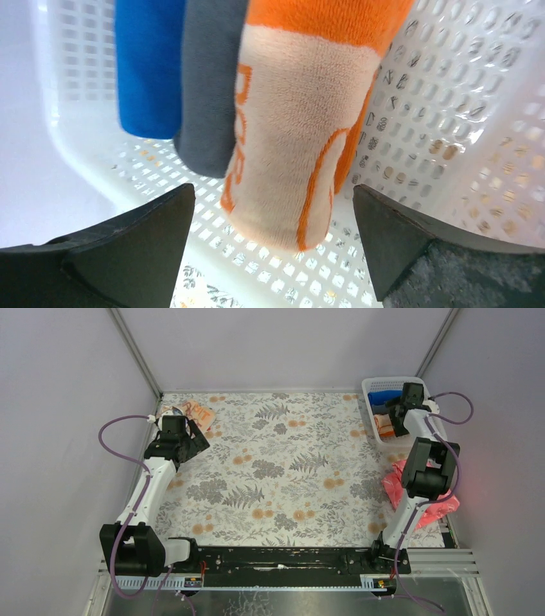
Input: How much approach distance remains between the fingertips and the orange-bordered towel @ column 302, row 128? Answer in mm. No need to be exact. Leave out the unit.
Output: 20
Input: The dark grey roll @ column 208, row 83: nearer than 40 mm to the end effector's fingertips? True or false?
Output: false
Input: Say whether the arm needs to shift left or right to align with the white basket @ column 462, row 115.
Output: right
